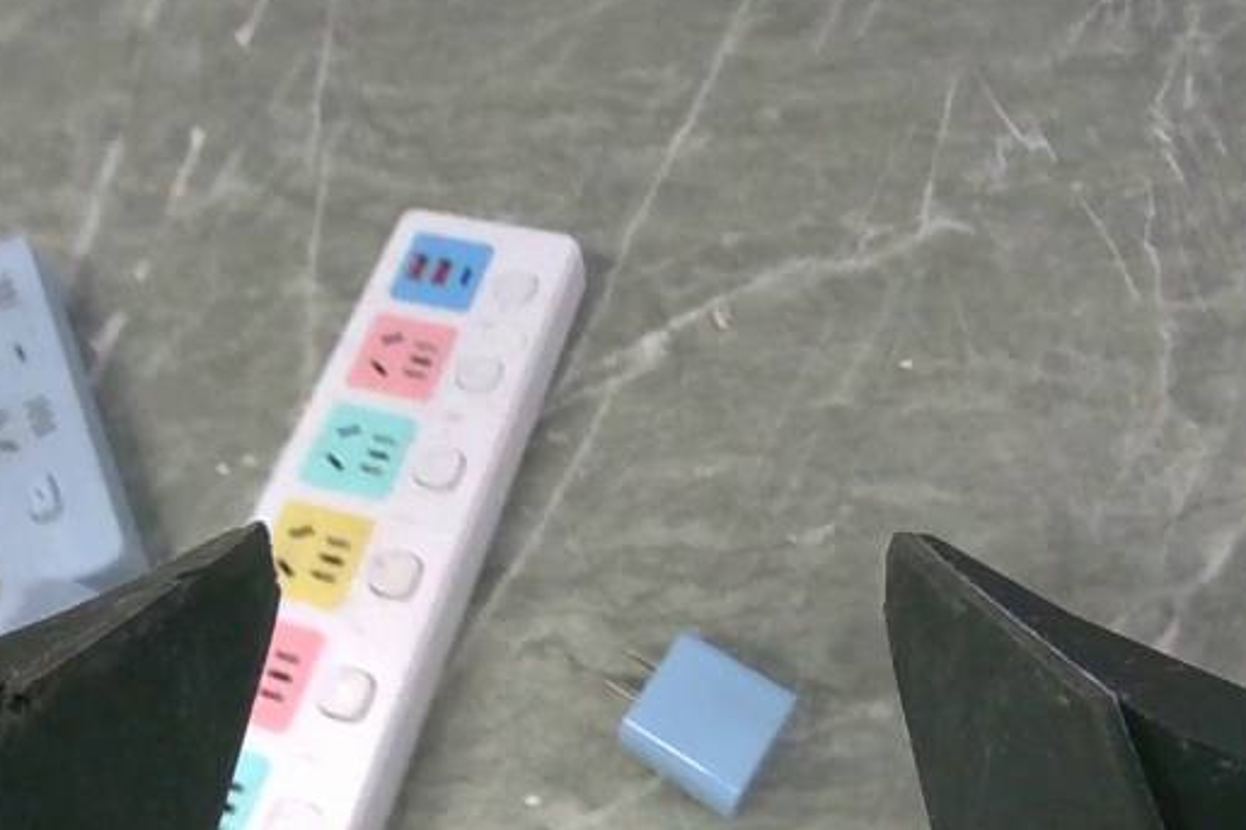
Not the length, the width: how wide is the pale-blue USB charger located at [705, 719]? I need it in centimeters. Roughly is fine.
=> Approximately 4 centimeters.
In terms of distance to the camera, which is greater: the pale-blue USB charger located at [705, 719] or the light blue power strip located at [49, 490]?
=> The light blue power strip sits farther back.
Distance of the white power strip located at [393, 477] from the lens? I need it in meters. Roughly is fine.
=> It's roughly 0.37 meters from the lens.
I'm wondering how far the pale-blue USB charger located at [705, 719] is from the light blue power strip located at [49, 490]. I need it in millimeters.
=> 248 millimeters or so.
